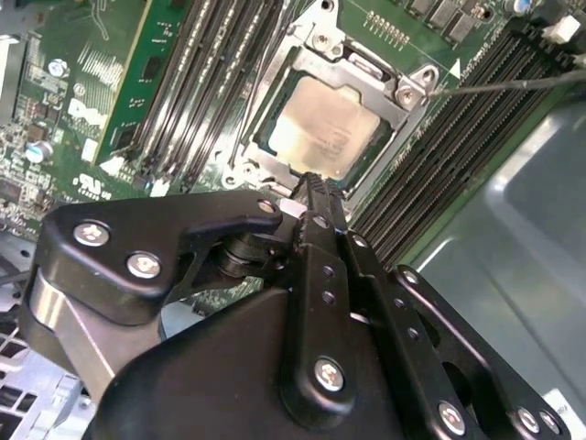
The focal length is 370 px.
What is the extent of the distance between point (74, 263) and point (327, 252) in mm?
61

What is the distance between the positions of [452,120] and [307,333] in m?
0.149

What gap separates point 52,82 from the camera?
0.550 ft

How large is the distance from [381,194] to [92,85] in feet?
0.501

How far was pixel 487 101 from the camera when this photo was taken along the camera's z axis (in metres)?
0.171

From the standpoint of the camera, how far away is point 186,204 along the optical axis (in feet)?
0.306

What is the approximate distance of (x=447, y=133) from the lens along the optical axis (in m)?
0.180

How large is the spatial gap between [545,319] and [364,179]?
98 mm

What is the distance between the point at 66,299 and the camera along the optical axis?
6.6 cm

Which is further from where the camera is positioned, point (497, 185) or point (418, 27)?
point (497, 185)

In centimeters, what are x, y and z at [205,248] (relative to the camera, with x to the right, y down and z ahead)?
(-2.2, 0.8, 9.5)

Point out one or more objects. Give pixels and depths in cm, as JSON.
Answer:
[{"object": "lowered cpu cover", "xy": [366, 69], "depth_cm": 16.1}]

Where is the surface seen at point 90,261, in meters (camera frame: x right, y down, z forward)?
(-0.035, 0.008, 0.063)

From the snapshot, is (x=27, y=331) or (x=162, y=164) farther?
(x=162, y=164)

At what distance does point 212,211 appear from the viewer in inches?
3.81

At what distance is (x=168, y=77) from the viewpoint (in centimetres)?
16.3

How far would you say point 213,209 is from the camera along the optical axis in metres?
0.098

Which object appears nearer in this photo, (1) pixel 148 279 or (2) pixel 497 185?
(1) pixel 148 279
